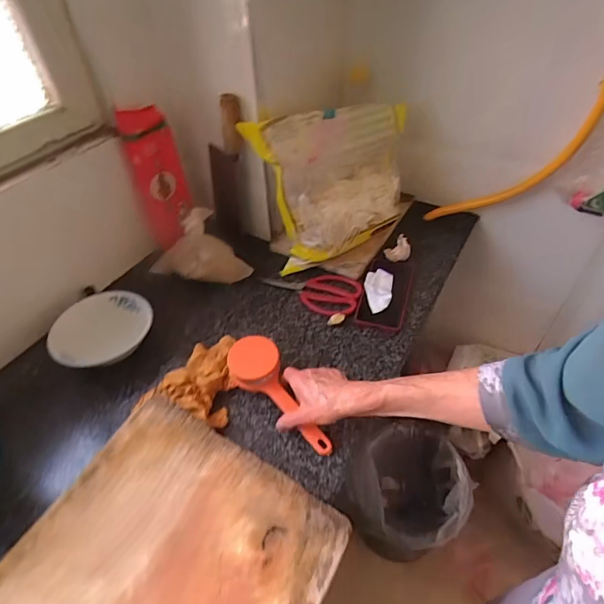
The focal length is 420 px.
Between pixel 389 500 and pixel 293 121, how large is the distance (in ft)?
3.037

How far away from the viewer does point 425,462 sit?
3.485 feet

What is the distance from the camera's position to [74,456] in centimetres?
56.0

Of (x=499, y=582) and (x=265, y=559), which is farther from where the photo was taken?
(x=499, y=582)

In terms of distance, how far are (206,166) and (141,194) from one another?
5.36 inches

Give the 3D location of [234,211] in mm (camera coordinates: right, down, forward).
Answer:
(-137, -183, 852)

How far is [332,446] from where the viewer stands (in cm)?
54.0

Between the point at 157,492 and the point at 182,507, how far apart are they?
36 millimetres

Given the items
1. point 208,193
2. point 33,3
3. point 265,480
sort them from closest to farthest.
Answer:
point 265,480 < point 33,3 < point 208,193

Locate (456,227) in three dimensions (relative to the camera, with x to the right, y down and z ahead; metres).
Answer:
(0.335, -0.162, 0.914)

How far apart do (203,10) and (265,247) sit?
429mm

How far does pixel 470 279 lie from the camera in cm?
110.6

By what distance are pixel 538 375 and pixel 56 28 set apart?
2.406 feet

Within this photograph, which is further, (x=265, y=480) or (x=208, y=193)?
(x=208, y=193)

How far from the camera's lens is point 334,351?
0.661 meters

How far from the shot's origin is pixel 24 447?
21.89 inches

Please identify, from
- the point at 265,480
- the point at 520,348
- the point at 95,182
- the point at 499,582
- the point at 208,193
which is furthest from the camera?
the point at 520,348

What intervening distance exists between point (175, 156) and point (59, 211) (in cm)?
22.8

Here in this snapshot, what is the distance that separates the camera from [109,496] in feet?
1.533

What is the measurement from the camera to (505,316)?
108.1cm

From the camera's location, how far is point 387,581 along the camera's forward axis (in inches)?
42.91

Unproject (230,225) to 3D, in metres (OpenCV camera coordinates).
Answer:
(-0.150, -0.159, 0.877)

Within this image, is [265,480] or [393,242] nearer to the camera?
[265,480]
